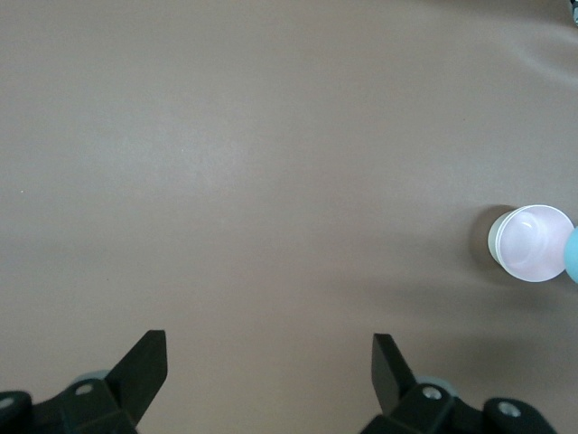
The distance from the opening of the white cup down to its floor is 3.0 cm.
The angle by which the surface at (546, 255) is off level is 27 degrees.
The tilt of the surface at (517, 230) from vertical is 82 degrees.
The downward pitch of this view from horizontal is 87 degrees.
